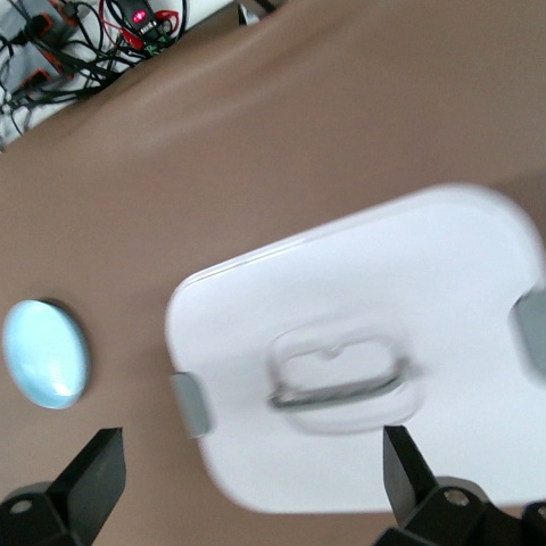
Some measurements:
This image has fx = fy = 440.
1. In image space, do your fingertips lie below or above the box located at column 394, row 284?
below
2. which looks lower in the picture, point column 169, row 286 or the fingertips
the fingertips
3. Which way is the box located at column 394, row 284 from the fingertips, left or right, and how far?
3.8 in right
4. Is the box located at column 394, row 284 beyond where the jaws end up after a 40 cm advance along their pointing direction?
no
